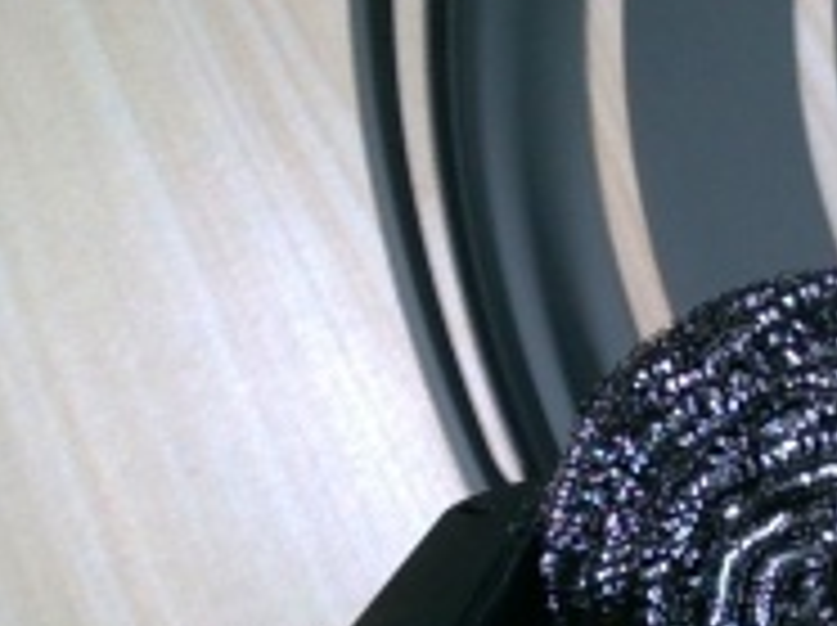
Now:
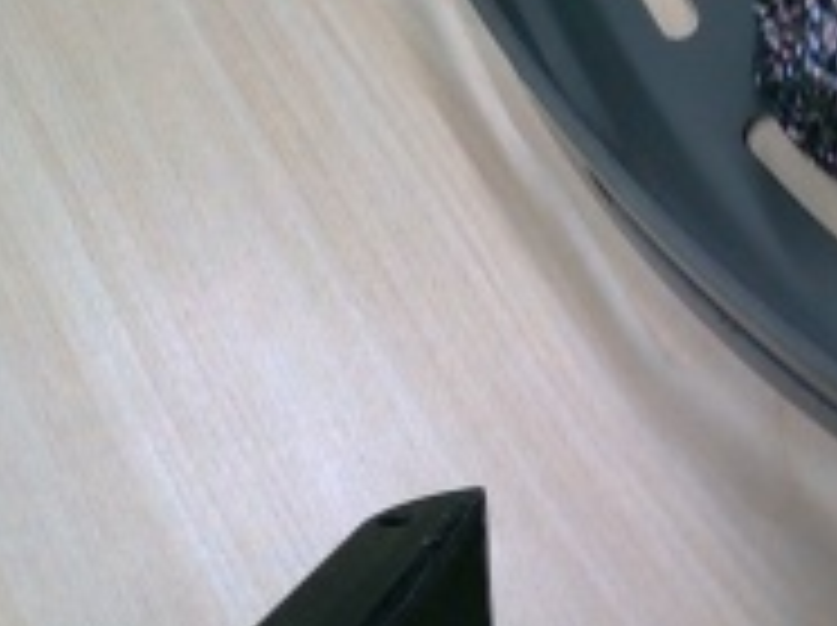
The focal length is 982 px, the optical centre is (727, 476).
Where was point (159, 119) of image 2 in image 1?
[187, 425]
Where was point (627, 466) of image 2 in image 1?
out of view
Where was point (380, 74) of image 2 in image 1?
[397, 411]
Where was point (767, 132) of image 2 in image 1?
hidden
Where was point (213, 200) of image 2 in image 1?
[233, 515]
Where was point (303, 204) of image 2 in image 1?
[316, 532]
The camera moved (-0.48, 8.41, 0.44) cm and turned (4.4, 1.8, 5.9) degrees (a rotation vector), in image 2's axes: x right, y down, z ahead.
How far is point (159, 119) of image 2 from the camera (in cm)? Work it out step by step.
Same point in image 1: (187, 425)
Lens distortion: small
With the camera's turn undone = (187, 425) rotated by (-4.4, -1.8, -5.9) degrees = (147, 559)
Parallax in y = 559 − 119 = 440 px
Pixels from centre = 559 − 476 = 83 px
Depth = (focal length × move down − pixels from centre × move ahead) / parallax = (982 × 8.41 − 83 × 0.44) / 440 = (8258.62 − 36.52) / 440 = 8222.1 / 440 = 18.7 cm
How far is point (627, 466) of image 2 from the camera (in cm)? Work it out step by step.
Same point in image 1: out of view, so can't triangulate
Estimated depth ≈ 17.0 cm
